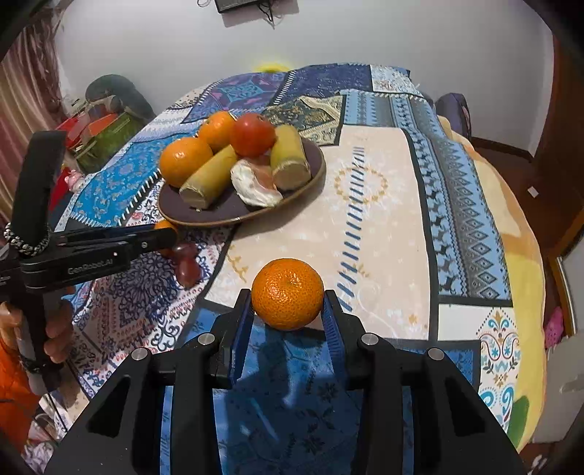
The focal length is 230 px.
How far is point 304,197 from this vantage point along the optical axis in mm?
213

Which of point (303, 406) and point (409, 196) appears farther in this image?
point (409, 196)

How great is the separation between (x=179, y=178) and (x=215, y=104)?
30.6 cm

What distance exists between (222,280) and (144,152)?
37.7 centimetres

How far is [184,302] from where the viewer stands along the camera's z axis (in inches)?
6.48

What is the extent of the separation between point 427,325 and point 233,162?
231mm

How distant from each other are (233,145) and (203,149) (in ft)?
0.12

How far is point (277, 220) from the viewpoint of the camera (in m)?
0.20

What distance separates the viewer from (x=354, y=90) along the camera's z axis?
35.4 centimetres

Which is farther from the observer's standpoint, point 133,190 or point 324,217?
point 133,190

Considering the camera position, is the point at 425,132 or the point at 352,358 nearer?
the point at 352,358

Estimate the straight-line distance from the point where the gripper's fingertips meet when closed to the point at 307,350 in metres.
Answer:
0.04

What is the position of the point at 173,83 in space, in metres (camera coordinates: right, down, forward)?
(-0.727, -1.031, 1.065)

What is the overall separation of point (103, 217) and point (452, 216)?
0.47 metres

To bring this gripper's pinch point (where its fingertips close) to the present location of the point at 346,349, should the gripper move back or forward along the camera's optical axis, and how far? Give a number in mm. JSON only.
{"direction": "back", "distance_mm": 56}

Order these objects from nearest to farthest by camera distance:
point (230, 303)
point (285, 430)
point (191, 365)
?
point (191, 365) → point (285, 430) → point (230, 303)

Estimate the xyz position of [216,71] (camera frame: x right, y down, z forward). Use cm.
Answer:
(-41.4, -102.4, 102.1)

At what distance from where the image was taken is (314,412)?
0.11 m

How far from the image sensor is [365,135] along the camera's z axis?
26.6 cm

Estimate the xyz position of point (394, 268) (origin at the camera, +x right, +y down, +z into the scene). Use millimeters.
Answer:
(82, 19, 154)

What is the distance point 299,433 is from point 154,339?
0.13m

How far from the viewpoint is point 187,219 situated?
0.20 m

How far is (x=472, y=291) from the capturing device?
125mm

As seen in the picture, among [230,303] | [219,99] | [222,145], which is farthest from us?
[219,99]

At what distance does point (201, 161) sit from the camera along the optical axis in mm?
228

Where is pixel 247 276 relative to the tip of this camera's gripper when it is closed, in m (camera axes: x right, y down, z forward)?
(-0.030, -0.010, 0.042)

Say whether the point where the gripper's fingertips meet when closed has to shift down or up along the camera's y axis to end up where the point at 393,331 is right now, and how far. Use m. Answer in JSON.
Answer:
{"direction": "down", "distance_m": 0.022}
